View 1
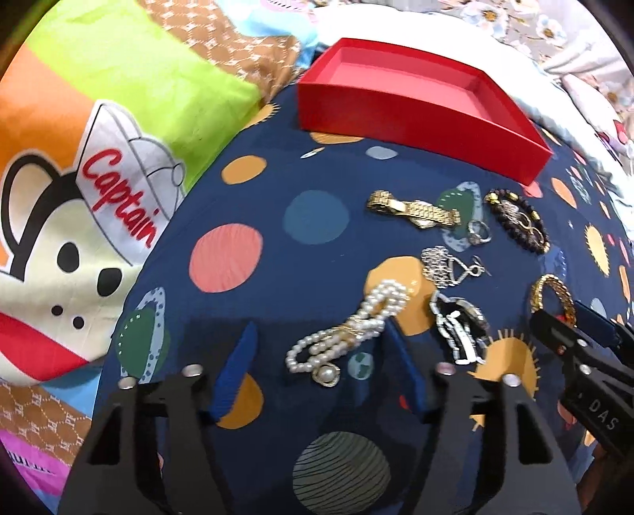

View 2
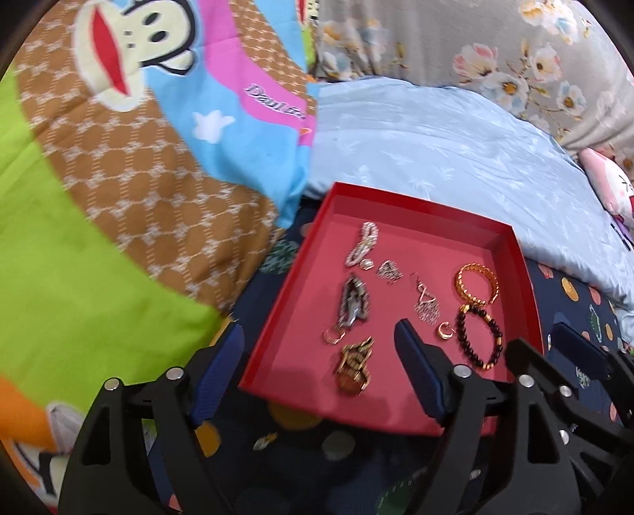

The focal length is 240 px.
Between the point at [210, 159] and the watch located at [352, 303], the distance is 22.8 cm.
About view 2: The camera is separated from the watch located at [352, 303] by 21.9 cm.
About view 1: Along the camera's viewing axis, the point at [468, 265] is 13.6 cm out.
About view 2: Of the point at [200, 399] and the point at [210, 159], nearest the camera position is the point at [200, 399].
